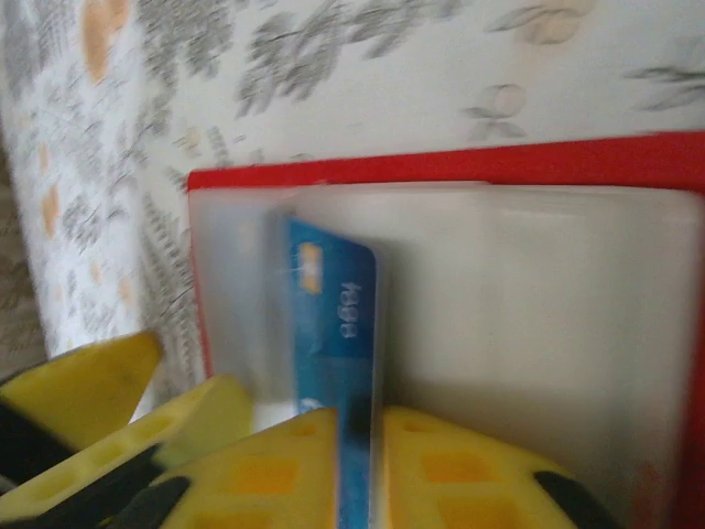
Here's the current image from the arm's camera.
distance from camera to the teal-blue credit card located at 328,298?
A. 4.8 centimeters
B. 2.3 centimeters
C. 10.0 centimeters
C.
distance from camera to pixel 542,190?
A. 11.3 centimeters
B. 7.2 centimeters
B.
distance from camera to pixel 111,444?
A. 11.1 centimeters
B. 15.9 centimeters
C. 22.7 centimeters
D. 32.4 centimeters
A.
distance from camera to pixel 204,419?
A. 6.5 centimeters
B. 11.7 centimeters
B.
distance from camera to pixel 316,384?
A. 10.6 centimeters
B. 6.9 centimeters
A.
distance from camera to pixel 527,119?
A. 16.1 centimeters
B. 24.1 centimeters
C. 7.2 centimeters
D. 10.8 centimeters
C.
